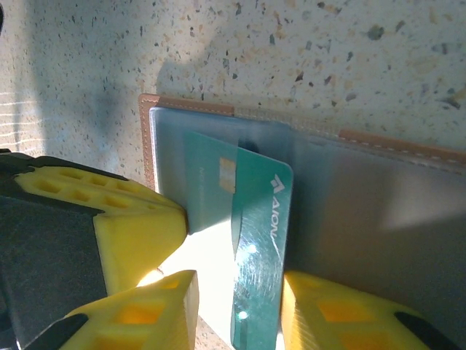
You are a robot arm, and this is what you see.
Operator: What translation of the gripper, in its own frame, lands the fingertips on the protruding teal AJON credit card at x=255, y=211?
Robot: Right: 0.6 cm, up: 2.0 cm, forward: 1.2 cm
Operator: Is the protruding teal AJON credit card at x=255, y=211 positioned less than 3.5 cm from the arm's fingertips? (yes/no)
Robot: Yes
